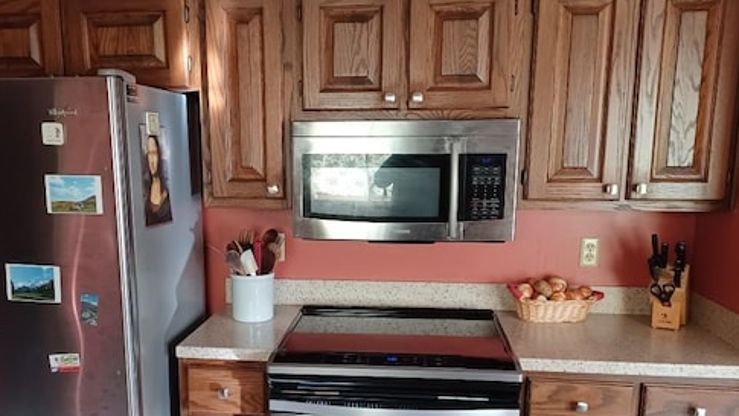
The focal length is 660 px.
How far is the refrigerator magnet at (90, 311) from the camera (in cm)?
189.1
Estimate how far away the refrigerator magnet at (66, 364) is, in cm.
193.4
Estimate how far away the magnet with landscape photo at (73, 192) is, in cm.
182.6
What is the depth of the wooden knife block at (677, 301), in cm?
231.8
